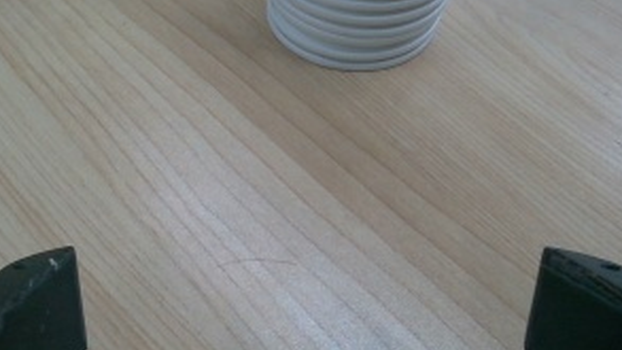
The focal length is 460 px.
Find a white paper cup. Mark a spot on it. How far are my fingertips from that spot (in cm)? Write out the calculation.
Where the fingertips would meet: pixel (299, 261), depth ≈ 11.2 cm
White paper cup: pixel (357, 26), depth ≈ 16.5 cm
Forward = object depth - fingertip depth = 16.5 - 11.2 = 5.3 cm
Right of the fingertips ≈ 2.5 cm
Down from the fingertips ≈ -8.1 cm
Straight-line distance = √(forward² + right² + down²) = √(5.3² + 2.5² + (-8.1)²) = 10.0 cm
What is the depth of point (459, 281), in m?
0.139
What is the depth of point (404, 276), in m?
0.139
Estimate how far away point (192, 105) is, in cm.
17.3
